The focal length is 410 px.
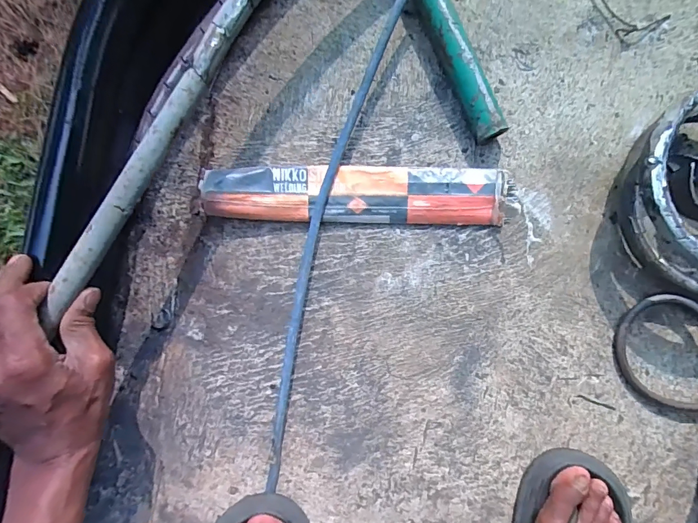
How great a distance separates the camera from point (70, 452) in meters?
0.304

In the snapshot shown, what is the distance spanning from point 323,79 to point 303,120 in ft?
0.160

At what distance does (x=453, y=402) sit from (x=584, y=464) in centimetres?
13.2

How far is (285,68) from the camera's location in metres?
0.431

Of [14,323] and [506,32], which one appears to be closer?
[14,323]

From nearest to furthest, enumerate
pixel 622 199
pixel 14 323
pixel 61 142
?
pixel 14 323 < pixel 61 142 < pixel 622 199

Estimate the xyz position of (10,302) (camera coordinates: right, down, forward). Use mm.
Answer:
(-222, 27, 283)

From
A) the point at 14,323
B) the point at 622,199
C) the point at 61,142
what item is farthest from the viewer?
the point at 622,199

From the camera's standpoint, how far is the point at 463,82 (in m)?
0.392

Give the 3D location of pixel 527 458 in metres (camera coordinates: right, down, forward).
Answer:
(0.183, 0.202, 0.406)

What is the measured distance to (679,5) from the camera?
0.411 meters

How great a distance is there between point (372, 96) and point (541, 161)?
18.9 cm

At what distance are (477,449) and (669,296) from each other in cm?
24.6

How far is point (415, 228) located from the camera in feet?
1.370

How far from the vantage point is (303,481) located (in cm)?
41.9

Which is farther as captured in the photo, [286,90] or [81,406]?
[286,90]

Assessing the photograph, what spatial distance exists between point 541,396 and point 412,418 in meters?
0.135

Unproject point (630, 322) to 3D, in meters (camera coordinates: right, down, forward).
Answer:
(0.286, 0.062, 0.395)

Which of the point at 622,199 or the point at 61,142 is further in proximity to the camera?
the point at 622,199

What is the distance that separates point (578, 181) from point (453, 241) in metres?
0.145

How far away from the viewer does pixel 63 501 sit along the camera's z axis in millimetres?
289

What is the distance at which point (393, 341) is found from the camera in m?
0.417

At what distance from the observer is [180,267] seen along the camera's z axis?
43.2 centimetres
